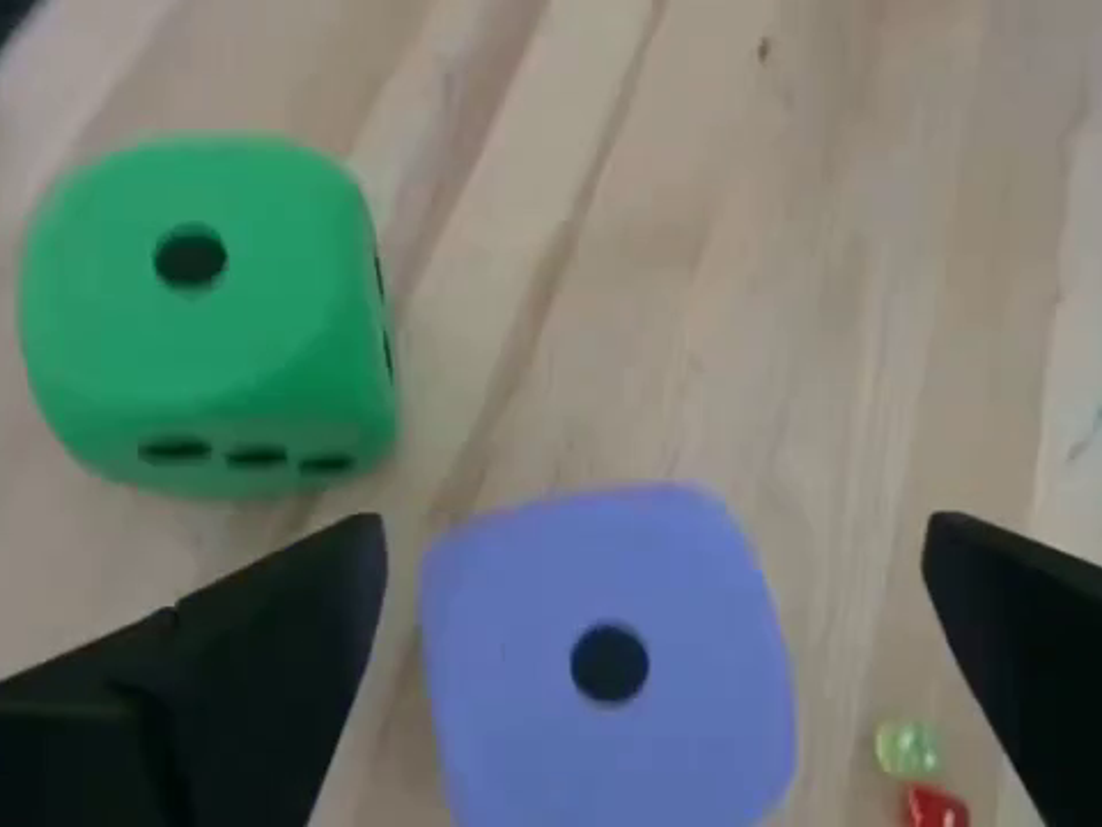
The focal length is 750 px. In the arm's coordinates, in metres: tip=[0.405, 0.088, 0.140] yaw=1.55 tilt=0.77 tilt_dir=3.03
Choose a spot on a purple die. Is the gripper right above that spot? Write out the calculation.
Purple die: at (614, 655)
Going straight down, the gripper lands at: (609, 606)
Error right in the image ~ 0.001 m
Error up in the image ~ -0.010 m
Image right, in the arm's axes = (cos(yaw), sin(yaw)) = (cos(1.55), sin(1.55)) = (0.021, 1.000)
Image up, in the arm's axes = (-sin(yaw), cos(yaw)) = (-1.000, 0.021)
Move = error right * image right + error up * image up = 0.001 * (0.021, 1.000) + (-0.010) * (-1.000, 0.021) = (0.010, 0.001) m
New position = tip + move = (0.405, 0.088) + (0.010, 0.001) = (0.415, 0.089) m
Length of the move = sqrt(0.010**2 + 0.001**2) = 0.010 m
Lined up (within 0.02 m)? 0.010 < 0.02, so yes
